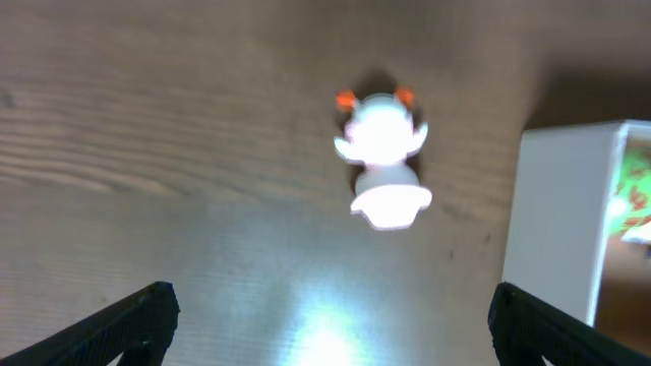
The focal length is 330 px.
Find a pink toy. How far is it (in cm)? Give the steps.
Location: (382, 140)
Edge pixels: (379, 93), (385, 229)
Size in pixels = sqrt((385 - 379)^2 + (229 - 93)^2) = 136 px
True size ≈ 11.1 cm
Distance from the camera = focal length * true size / size in pixels = 330 * 11.1 / 136 = 26.9 cm
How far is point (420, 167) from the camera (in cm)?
31.0
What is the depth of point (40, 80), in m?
0.290
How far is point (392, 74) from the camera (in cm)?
30.1
